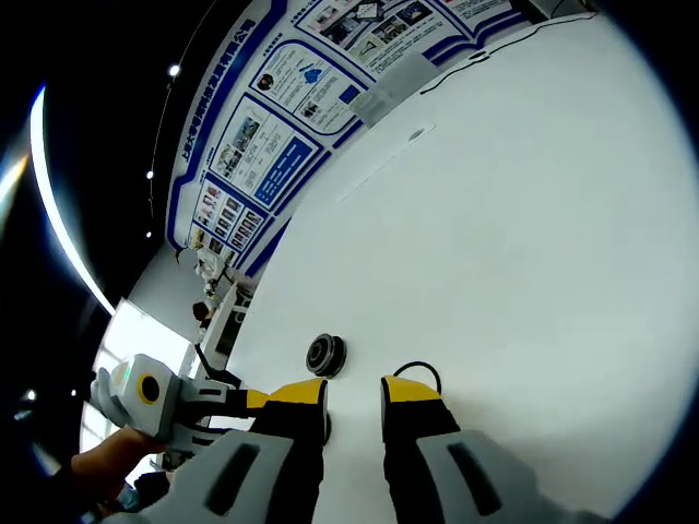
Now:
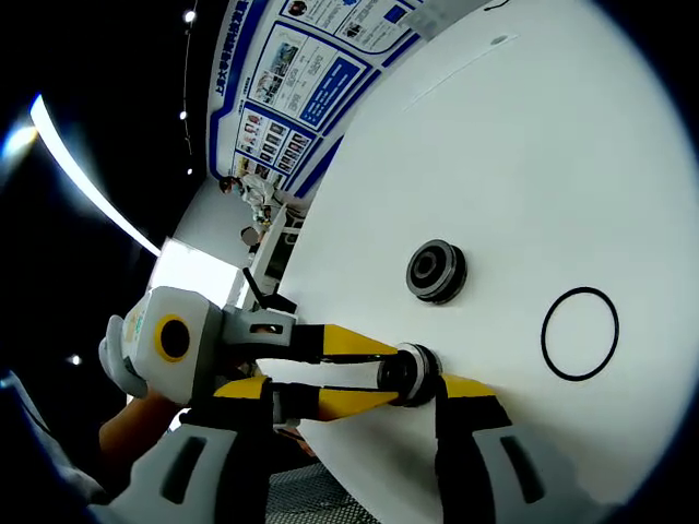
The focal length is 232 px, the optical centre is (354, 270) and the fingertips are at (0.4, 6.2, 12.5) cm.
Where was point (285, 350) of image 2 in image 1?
[223, 407]
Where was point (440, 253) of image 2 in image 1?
[324, 343]
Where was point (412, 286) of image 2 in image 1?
[308, 366]
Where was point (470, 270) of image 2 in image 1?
[348, 353]
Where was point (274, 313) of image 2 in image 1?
[217, 383]
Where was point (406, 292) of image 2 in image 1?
[306, 369]
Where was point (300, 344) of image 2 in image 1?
[232, 402]
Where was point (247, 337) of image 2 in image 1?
[197, 397]
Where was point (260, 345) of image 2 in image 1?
[206, 402]
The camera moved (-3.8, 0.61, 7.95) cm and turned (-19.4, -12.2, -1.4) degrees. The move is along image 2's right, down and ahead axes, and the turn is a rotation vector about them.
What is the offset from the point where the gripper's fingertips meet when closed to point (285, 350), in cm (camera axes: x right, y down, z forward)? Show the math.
Match in image 1: (223, 407)
Lens distortion: too large to triangulate
Depth by eye: about 13.9 cm
Right of the camera: about -4.4 cm
Down from the camera: about 5.2 cm
From the fingertips = (right, down, depth) - fingertips = (-4.4, 5.2, 13.9) - (0.4, 6.2, 12.5) = (-4.8, -1.0, 1.4) cm
Between the fingers? maybe
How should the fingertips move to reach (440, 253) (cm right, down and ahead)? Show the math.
Match in image 1: (324, 343)
Lens distortion: too large to triangulate
Depth by eye: about 14.4 cm
Right of the camera: about 5.7 cm
Down from the camera: about -1.1 cm
From the fingertips = (right, down, depth) - fingertips = (5.7, -1.1, 14.4) - (0.4, 6.2, 12.5) = (5.3, -7.3, 1.9) cm
Between the fingers? no
